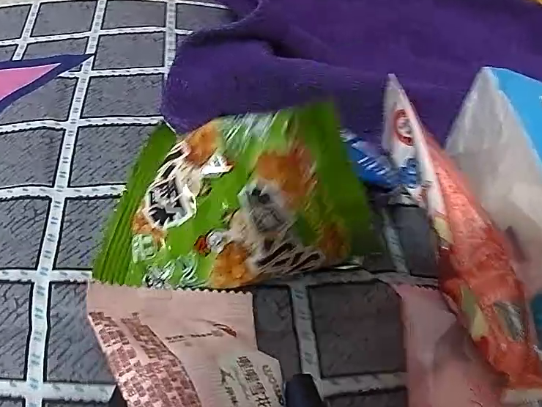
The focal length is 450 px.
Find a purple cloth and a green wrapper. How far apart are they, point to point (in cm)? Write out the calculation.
Purple cloth: at (330, 17), depth ≈ 24.3 cm
Green wrapper: at (244, 200), depth ≈ 11.9 cm
Difference across the image ≈ 15.3 cm
Depth difference = 24.3 - 11.9 = 12.4 cm
Total distance = √(difference across the image² + depth difference²) = √(15.3² + 12.4²) = 19.7 cm
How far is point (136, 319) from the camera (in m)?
0.112
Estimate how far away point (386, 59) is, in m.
0.224
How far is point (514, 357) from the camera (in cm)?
10.5
